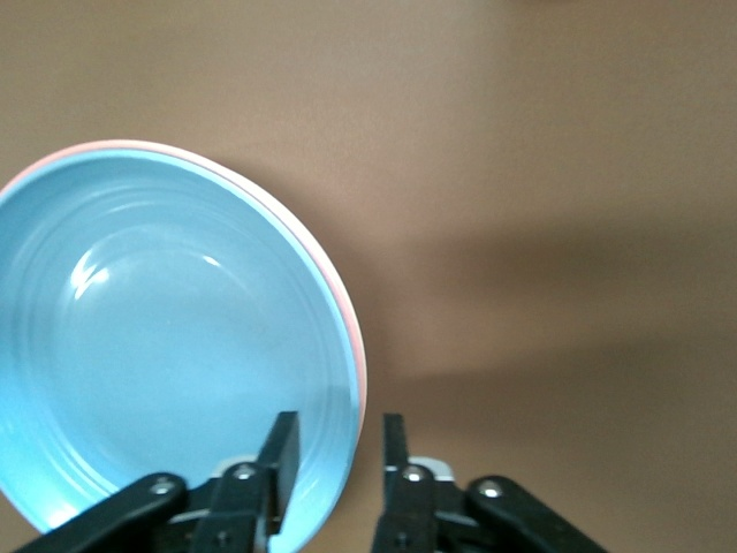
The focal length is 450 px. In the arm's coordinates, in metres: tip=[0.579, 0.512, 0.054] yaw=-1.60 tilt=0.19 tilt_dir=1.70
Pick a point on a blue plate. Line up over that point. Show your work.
Blue plate: pixel (162, 347)
Spot straight below the gripper: (353, 417)
Error right in the image ≈ -0.104 m
Error up in the image ≈ 0.017 m
Image right, in the arm's axes = (cos(yaw), sin(yaw)) = (cos(-1.60), sin(-1.60)) = (-0.029, -1.000)
Image up, in the arm's axes = (-sin(yaw), cos(yaw)) = (1.000, -0.029)
Move = error right * image right + error up * image up = -0.104 * (-0.029, -1.000) + 0.017 * (1.000, -0.029) = (0.020, 0.104) m
Target = tip + move = (0.579, 0.512) + (0.020, 0.104) = (0.599, 0.616) m
Length of the move = sqrt(0.020^2 + 0.104^2) = 0.106 m
Lined up before the move (within 0.02 m)? 0.106 >= 0.02, so no
